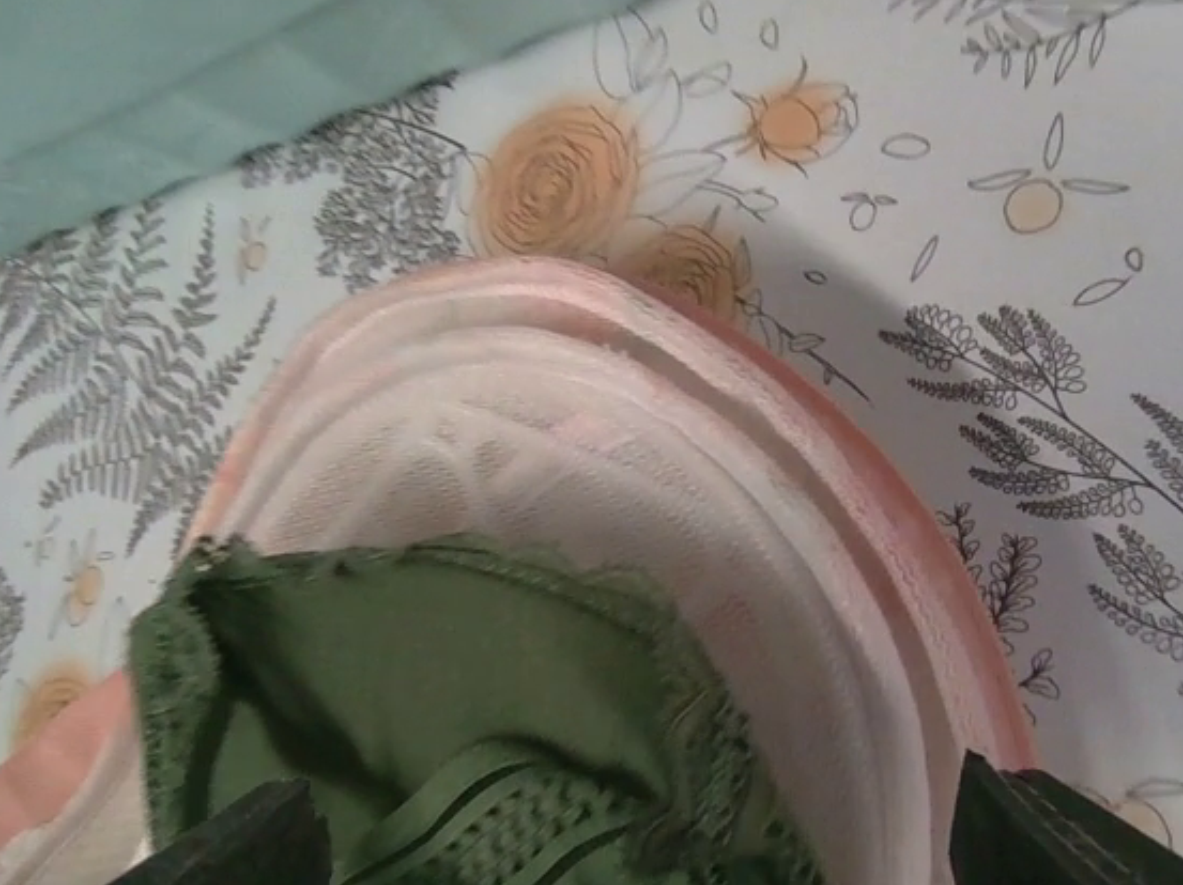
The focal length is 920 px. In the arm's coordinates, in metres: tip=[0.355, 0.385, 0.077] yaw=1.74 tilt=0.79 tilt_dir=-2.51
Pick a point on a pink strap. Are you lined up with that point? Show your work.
Pink strap: at (20, 794)
Where the gripper would land if lowered straight down: (711, 818)
Error right in the picture ≈ -0.203 m
Error up in the picture ≈ -0.005 m, ignoring height (the point only appears above the landing spot because of the viewpoint)
Picture right, in the arm's axes = (cos(yaw), sin(yaw)) = (cos(1.74), sin(1.74)) = (-0.168, 0.986)
Picture up, in the arm's axes = (-sin(yaw), cos(yaw)) = (-0.986, -0.168)
Move = error right × picture right + error up × picture up = -0.203 × (-0.168, 0.986) + (-0.005) × (-0.986, -0.168) = (0.039, -0.199) m
New position = tip + move = (0.355, 0.385) + (0.039, -0.199) = (0.394, 0.186) m
Length of the move = √(0.039² + (-0.199)²) = 0.203 m
Lined up (within 0.02 m)? 0.203 ≥ 0.02, so no
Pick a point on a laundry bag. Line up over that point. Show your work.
Laundry bag: at (505, 400)
Where the gripper would land if lowered straight down: (711, 818)
Error right in the picture ≈ -0.041 m
Error up in the picture ≈ 0.064 m
Picture right, in the arm's axes = (cos(yaw), sin(yaw)) = (cos(1.74), sin(1.74)) = (-0.168, 0.986)
Picture up, in the arm's axes = (-sin(yaw), cos(yaw)) = (-0.986, -0.168)
Move = error right × picture right + error up × picture up = -0.041 × (-0.168, 0.986) + 0.064 × (-0.986, -0.168) = (-0.056, -0.051) m
New position = tip + move = (0.355, 0.385) + (-0.056, -0.051) = (0.299, 0.334) m
Length of the move = √((-0.056)² + (-0.051)²) = 0.076 m
Lined up already (within 0.02 m)? 0.076 ≥ 0.02, so no
